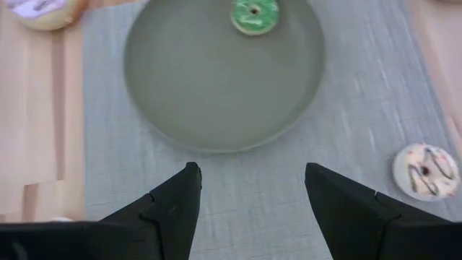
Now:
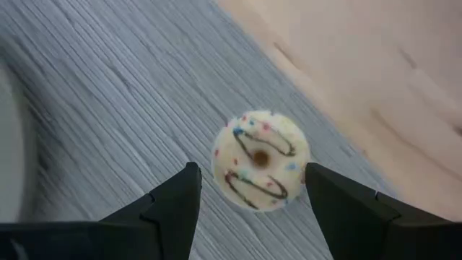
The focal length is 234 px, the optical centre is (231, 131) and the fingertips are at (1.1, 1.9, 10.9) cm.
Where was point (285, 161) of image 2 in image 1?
[443, 178]
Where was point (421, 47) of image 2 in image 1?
out of view
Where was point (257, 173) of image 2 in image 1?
[423, 175]
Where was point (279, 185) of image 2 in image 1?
[434, 186]
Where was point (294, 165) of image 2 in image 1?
[449, 183]
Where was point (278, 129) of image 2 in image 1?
[449, 162]
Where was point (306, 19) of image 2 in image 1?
out of view
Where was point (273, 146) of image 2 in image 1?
[440, 168]
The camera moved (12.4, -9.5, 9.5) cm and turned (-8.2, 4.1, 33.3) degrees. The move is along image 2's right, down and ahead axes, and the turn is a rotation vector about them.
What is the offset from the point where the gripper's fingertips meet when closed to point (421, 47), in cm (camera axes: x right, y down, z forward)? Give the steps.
Match in image 1: out of view, so can't triangulate
Depth by eye: about 12.7 cm
Right of the camera: about 10.5 cm
Down from the camera: about -4.6 cm
Offset = (right, down, depth) - fingertips = (10.5, -4.6, 12.7) - (1.1, 1.9, 10.9) = (9.4, -6.5, 1.8) cm
Is that point where the fingertips would close? no
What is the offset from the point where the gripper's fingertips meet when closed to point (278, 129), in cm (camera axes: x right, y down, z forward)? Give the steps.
Match in image 1: (449, 162)
Lens distortion: small
Without the rotation = (449, 162) rotated by (8.2, -4.1, -33.3) degrees = (399, 13)
Disparity in x = 399 - 278 = 121 px
Pixels from centre = 399 - 231 = 168 px
Depth = (focal length * move right - pixels from centre * move ahead) / disparity = (234 * 12.4 - 168 * 9.5) / 121 = (2901.6 - 1596) / 121 = 1305.6 / 121 = 10.8 cm
Right of the camera = (x - centre x) * depth / focal length = (278 - 231) * 10.8 / 234 = 2.2 cm
Down from the camera = (y - centre y) * depth / focal length = (129 - 131) * 10.8 / 234 = -0.1 cm
Offset = (right, down, depth) - fingertips = (2.2, -0.1, 10.8) - (1.1, 1.9, 10.9) = (1.1, -2.0, -0.1) cm
Is that point where the fingertips would close? no
